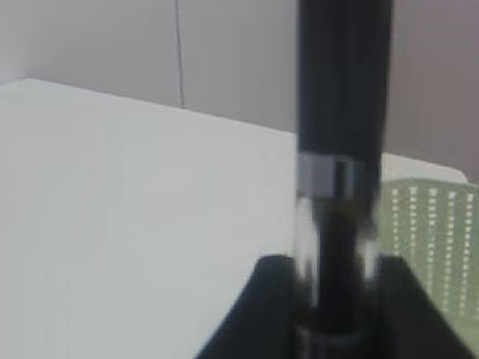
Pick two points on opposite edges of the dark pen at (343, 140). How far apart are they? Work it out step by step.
Physical size: about 1.0 cm
Edge pixels: (297, 139), (382, 142)
Apparent size = sqrt((382 - 297)^2 + (142 - 139)^2) = 85 px
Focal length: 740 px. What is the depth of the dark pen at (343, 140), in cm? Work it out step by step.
Depth = focal length * physical size / apparent size = 740 * 1.0 / 85 = 8.7 cm
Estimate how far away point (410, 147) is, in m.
1.832
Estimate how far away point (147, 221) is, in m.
0.597
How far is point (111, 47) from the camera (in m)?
1.049
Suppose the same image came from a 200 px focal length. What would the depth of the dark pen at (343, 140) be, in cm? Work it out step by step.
Depth = focal length * physical size / apparent size = 200 * 1.0 / 85 = 2.4 cm
